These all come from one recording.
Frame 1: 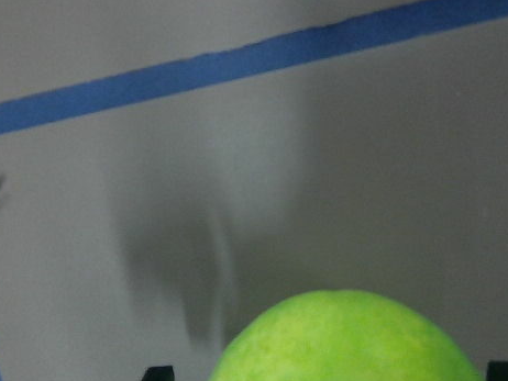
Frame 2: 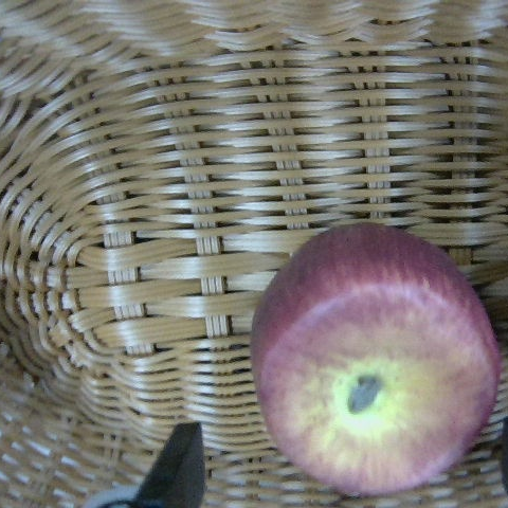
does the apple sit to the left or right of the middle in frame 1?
Right
